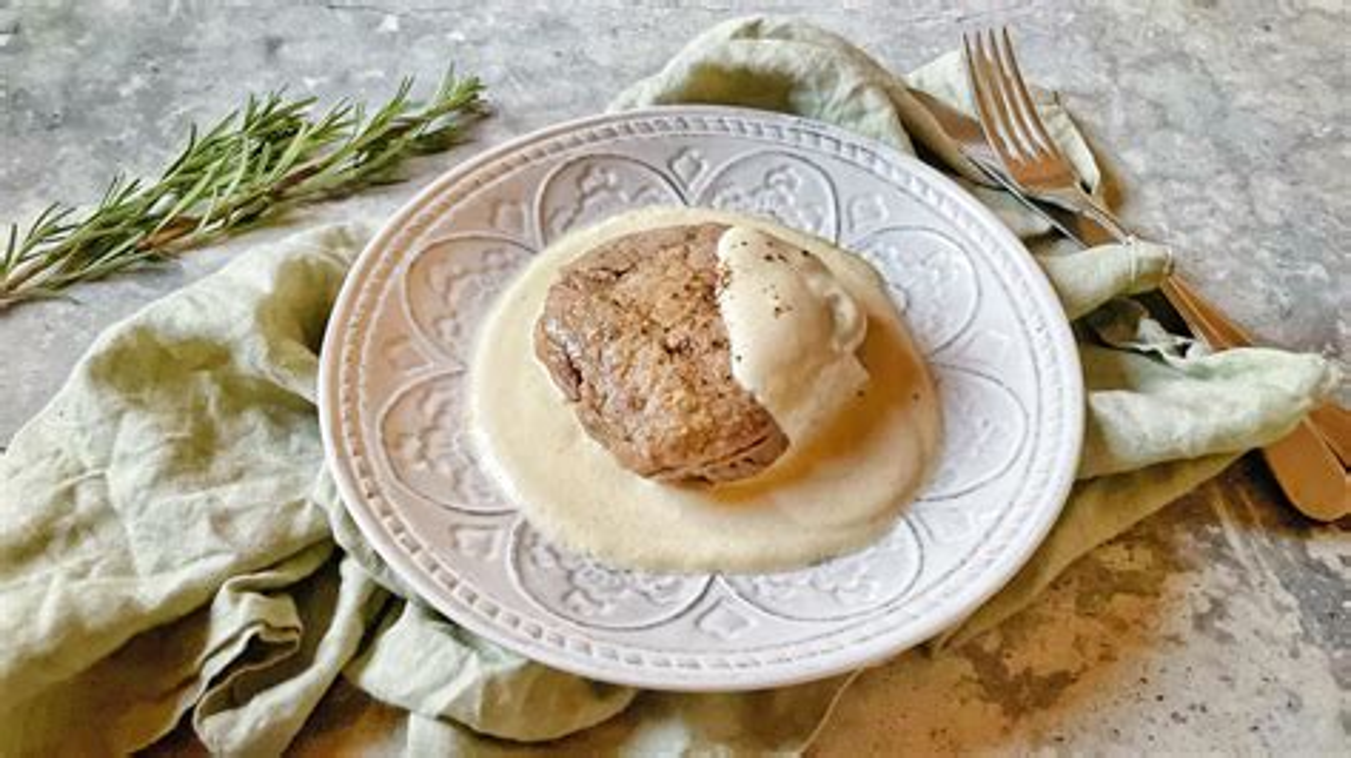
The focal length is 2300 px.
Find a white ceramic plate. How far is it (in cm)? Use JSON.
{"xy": [702, 616], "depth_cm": 67.9}
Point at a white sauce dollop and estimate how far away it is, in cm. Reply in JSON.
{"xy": [790, 329], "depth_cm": 71.3}
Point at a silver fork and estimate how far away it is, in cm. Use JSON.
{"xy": [1024, 129], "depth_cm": 84.3}
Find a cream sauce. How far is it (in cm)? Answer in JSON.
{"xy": [719, 517], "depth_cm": 70.3}
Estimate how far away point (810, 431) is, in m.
0.715
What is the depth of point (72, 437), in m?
0.723
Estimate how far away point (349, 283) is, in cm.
74.6
